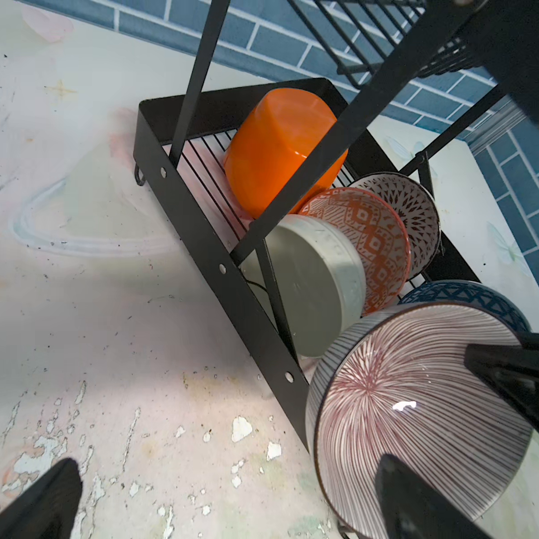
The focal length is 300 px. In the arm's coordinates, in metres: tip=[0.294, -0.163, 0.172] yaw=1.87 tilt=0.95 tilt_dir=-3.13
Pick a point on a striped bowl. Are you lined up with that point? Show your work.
Striped bowl: at (396, 397)
Going straight down, the gripper lands at: (141, 455)
Offset right in the picture: about 0.115 m
Offset up in the picture: about 0.028 m
Picture right, in the arm's axes = (cos(yaw), sin(yaw)) = (cos(1.87), sin(1.87)) = (-0.295, 0.956)
Picture up, in the arm's axes = (-sin(yaw), cos(yaw)) = (-0.956, -0.295)
Move = offset right * picture right + offset up * picture up = 0.115 * (-0.295, 0.956) + 0.028 * (-0.956, -0.295) = (-0.061, 0.102) m
Goal = tip + move = (0.294, -0.163) + (-0.061, 0.102) = (0.233, -0.061) m
Distance to move = sqrt((-0.061)^2 + 0.102^2) = 0.119 m
Lined up (within 0.02 m)? 0.119 >= 0.02, so no
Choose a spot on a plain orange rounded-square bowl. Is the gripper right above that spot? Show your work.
Plain orange rounded-square bowl: at (291, 118)
Going straight down, the gripper lands at: (141, 455)
Offset right in the picture: about 0.082 m
Offset up in the picture: about 0.244 m
Picture right, in the arm's axes = (cos(yaw), sin(yaw)) = (cos(1.87), sin(1.87)) = (-0.295, 0.956)
Picture up, in the arm's axes = (-sin(yaw), cos(yaw)) = (-0.956, -0.295)
Move = offset right * picture right + offset up * picture up = 0.082 * (-0.295, 0.956) + 0.244 * (-0.956, -0.295) = (-0.257, 0.006) m
Goal = tip + move = (0.294, -0.163) + (-0.257, 0.006) = (0.037, -0.157) m
Distance to move = sqrt((-0.257)^2 + 0.006^2) = 0.257 m
Lined up (within 0.02 m)? 0.257 >= 0.02, so no
